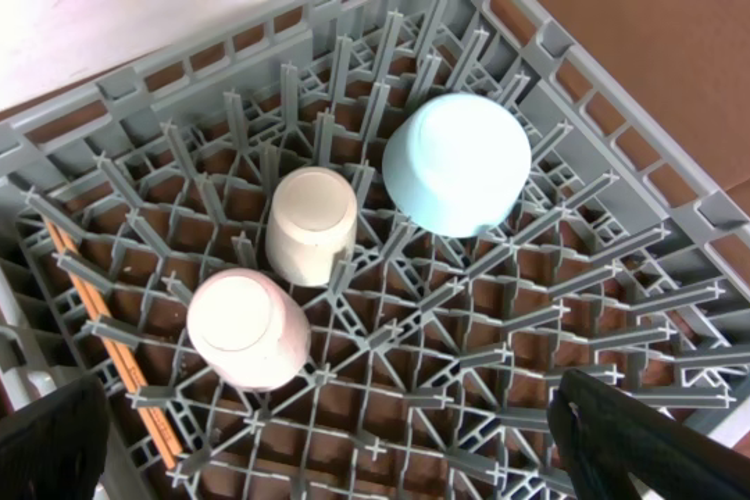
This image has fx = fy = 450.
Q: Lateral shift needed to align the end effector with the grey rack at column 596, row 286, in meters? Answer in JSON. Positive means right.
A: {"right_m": 0.237}
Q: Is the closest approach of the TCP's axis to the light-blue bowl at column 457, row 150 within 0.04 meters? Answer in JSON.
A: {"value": false}
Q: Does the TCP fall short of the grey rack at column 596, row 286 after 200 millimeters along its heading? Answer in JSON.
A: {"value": true}
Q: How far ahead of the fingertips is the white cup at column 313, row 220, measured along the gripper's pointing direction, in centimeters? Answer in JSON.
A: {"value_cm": 20.8}
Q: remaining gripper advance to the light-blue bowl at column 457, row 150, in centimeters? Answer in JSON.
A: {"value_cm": 26.5}
